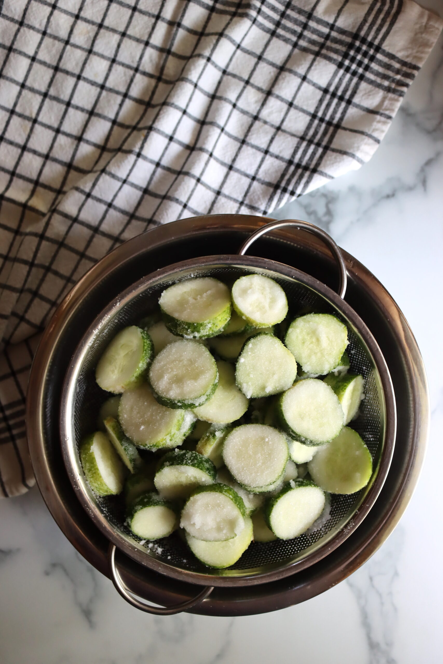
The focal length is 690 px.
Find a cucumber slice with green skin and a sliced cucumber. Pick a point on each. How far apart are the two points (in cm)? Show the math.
Cucumber slice with green skin: pixel (196, 307), depth ~ 44.8 cm
Sliced cucumber: pixel (152, 420), depth ~ 45.0 cm
Gap in the image plane ~ 7.9 cm
Depth gap = 45.0 - 44.8 = 0.2 cm
Distance = sqrt(gap in the image plane**2 + depth gap**2) = sqrt(7.9**2 + 0.2**2) = 7.9 cm
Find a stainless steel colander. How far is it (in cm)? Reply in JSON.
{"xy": [257, 554], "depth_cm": 47.7}
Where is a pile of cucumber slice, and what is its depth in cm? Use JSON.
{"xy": [227, 417], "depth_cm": 45.4}
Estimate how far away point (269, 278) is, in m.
0.458
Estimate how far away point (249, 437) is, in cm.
45.1
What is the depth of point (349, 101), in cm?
52.9
